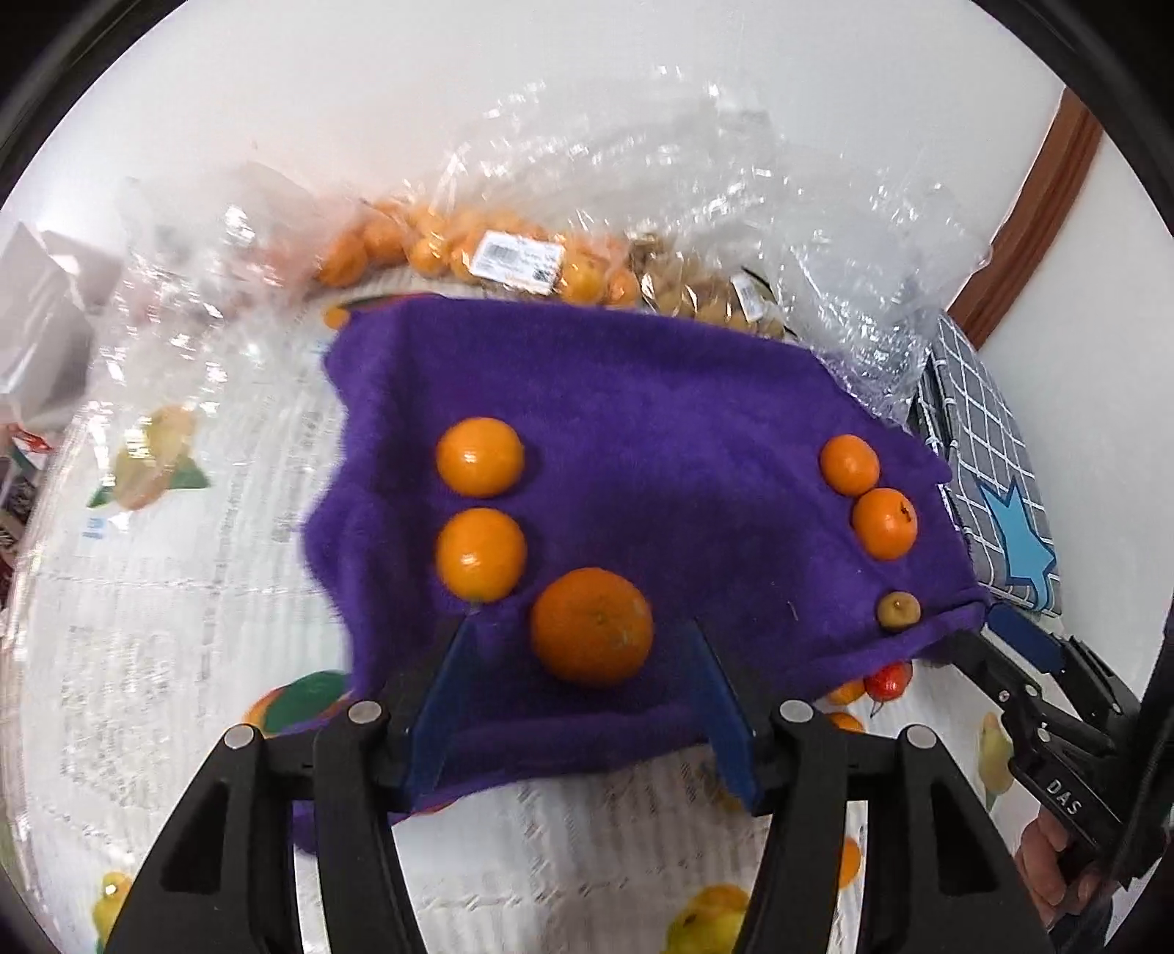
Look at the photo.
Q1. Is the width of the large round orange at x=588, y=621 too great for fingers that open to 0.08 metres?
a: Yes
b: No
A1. b

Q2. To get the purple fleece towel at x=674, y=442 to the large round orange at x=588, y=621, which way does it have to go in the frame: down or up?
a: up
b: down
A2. b

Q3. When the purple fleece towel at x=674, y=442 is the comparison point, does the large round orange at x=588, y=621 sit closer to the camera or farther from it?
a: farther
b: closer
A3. b

